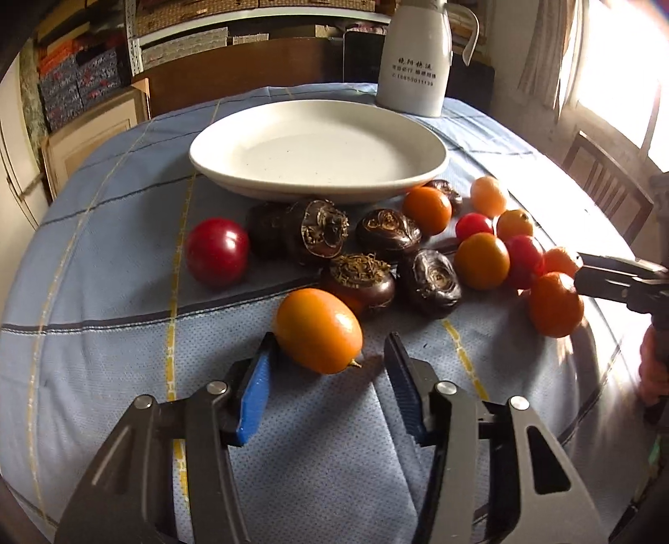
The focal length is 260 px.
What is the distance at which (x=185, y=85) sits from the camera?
0.730 m

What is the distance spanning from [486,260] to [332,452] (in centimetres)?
13.5

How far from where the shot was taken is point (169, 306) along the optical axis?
137 mm

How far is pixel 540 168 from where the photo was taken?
12.52 inches

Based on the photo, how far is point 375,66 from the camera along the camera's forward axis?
87.4 cm

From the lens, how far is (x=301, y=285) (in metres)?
0.152

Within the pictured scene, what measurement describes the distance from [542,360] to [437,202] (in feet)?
0.436

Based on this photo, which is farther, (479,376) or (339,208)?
(339,208)

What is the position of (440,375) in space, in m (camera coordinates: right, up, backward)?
(0.058, -0.053, -0.119)

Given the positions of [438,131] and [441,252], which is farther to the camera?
[438,131]

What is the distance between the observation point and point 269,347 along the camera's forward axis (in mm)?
105

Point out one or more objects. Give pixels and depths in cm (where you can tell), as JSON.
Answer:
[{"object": "orange kumquat", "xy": [319, 331], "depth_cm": 10.0}, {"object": "white jug", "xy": [414, 59]}, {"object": "blue-clothed counter", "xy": [105, 260]}]

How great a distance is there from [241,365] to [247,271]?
75mm

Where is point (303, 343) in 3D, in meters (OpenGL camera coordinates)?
(-0.011, -0.027, -0.100)

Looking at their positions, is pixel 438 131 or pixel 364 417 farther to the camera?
pixel 438 131

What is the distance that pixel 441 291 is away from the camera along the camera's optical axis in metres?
0.131

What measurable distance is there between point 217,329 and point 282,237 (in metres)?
0.064

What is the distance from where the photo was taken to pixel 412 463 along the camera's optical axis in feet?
0.299
